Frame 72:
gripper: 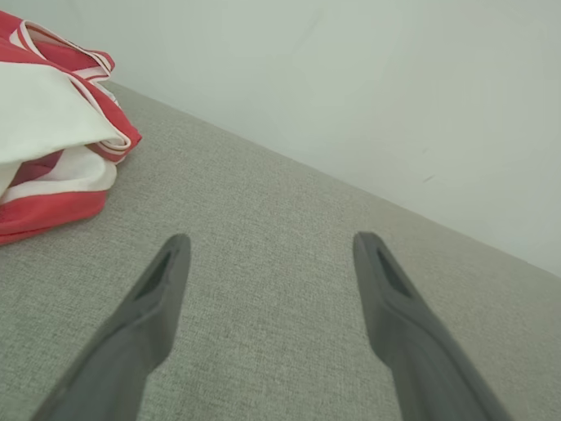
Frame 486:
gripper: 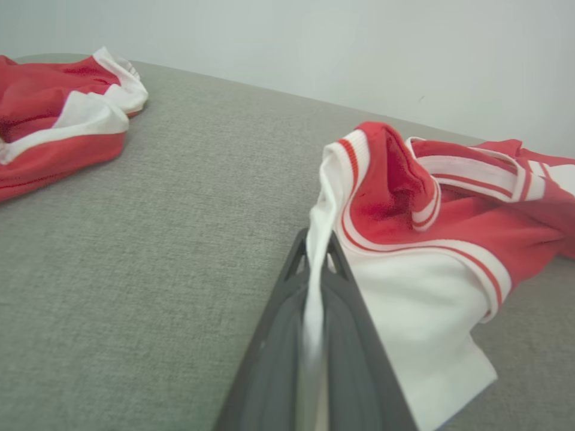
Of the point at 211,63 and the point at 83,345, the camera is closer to the point at 83,345.
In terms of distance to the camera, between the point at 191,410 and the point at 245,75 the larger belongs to the point at 245,75.
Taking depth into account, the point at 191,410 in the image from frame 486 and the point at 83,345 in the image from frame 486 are 5.6 cm apart.
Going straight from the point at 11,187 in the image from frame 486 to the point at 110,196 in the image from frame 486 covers 4.9 cm.
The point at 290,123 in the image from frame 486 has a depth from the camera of 31.0 cm.
